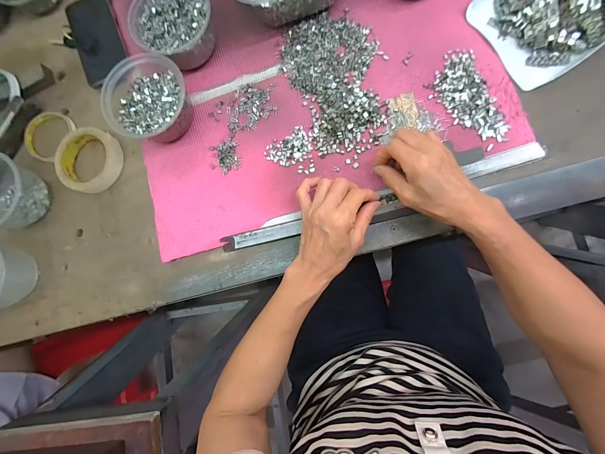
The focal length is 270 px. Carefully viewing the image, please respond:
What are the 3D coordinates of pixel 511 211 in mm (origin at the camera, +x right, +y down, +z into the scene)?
(269, -20, 344)

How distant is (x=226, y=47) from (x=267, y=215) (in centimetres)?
27.0

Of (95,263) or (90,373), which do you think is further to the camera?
(90,373)

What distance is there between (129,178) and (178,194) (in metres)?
0.10

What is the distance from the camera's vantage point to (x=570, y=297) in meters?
0.27

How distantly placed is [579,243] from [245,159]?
106.5 centimetres

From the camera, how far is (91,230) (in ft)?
1.37

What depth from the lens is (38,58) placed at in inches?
18.03

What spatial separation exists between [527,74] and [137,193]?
58.2cm

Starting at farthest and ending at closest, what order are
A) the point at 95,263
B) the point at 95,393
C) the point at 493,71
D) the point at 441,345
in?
the point at 95,393 > the point at 441,345 > the point at 95,263 > the point at 493,71

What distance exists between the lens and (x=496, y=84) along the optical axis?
0.36 meters

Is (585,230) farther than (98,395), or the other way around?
(585,230)

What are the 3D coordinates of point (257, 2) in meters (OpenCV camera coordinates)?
(-0.060, -0.298, 0.357)

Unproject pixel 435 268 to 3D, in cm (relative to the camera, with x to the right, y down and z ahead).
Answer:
(23.0, 7.1, 46.3)

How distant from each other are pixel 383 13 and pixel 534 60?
21.3cm

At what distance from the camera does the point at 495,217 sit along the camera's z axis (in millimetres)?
278

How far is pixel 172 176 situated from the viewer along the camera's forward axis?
1.312ft

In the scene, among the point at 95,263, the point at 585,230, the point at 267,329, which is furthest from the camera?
the point at 585,230

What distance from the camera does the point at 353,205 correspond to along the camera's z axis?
301 mm

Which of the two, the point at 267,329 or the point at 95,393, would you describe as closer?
the point at 267,329

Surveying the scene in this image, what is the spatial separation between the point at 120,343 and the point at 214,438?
0.59m

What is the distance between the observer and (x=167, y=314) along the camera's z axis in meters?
0.92

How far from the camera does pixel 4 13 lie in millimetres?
466
